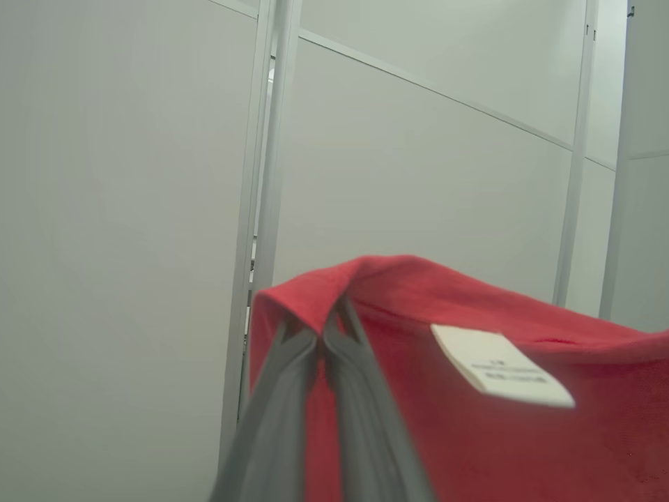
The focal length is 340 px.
- how far is it point (x=242, y=237) to point (x=214, y=185)
Answer in m.
= 0.097
- distance from camera to point (x=246, y=153), in m?
= 0.574
- depth from camera for point (x=509, y=149)
Answer in m.
= 0.906
- Guess how far point (x=214, y=185) is from the lens. Answer in m.
= 0.552
- Point (x=157, y=79) — depth, in m?
= 0.490
- Using depth, how far is point (x=509, y=149) from point (x=157, y=79), in m?
= 0.834
- Depth reading at point (x=230, y=208), in m?
= 0.570
- Give me the depth of point (x=242, y=237). Answer in m.
= 0.586
